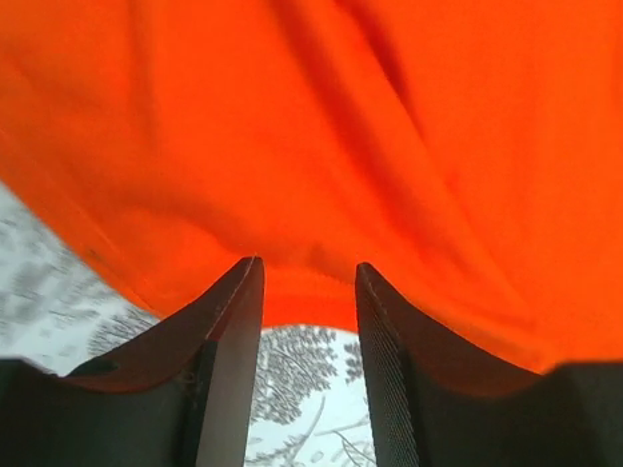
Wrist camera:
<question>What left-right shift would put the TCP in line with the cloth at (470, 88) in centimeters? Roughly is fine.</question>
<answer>right by 8 cm</answer>
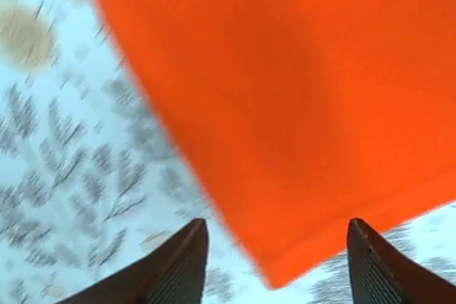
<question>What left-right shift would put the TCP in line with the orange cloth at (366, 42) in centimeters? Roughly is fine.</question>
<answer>right by 4 cm</answer>
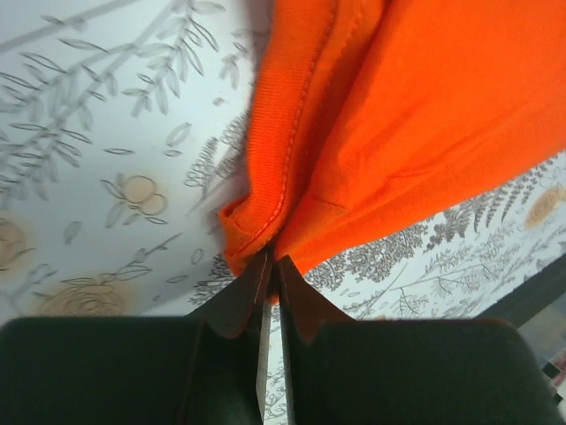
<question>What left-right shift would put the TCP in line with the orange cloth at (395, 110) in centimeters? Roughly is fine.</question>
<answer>right by 5 cm</answer>
